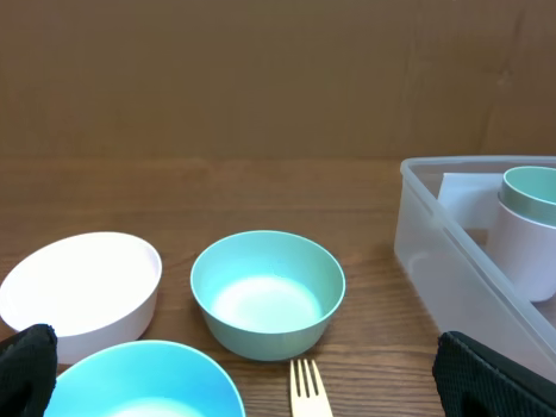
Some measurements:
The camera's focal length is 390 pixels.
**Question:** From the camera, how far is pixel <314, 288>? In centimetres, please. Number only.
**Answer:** 33.7

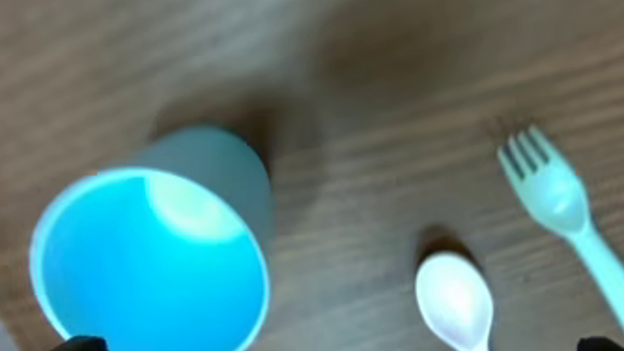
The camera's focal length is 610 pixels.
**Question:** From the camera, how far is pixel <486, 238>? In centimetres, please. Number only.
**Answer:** 27.5

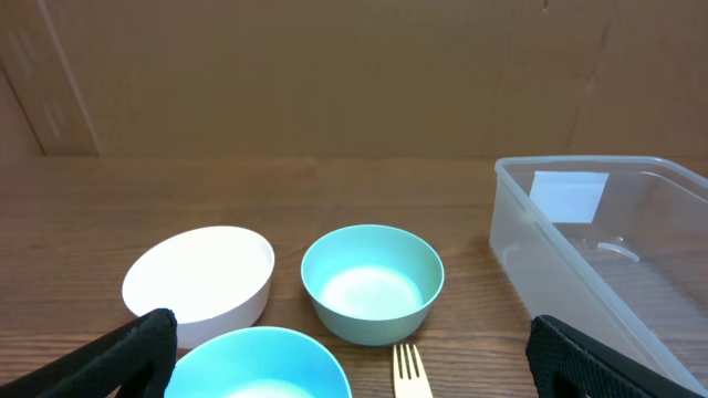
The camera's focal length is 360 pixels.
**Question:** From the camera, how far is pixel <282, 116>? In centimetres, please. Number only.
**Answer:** 57.8

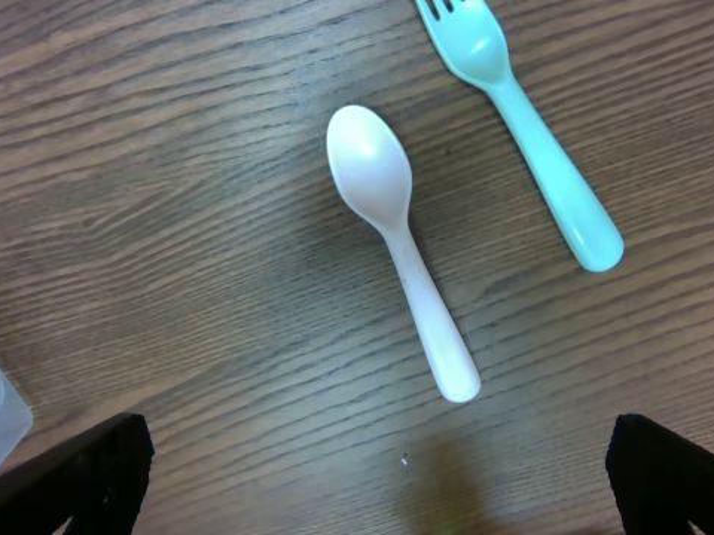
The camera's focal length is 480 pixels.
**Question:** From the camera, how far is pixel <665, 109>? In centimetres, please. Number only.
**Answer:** 20.6

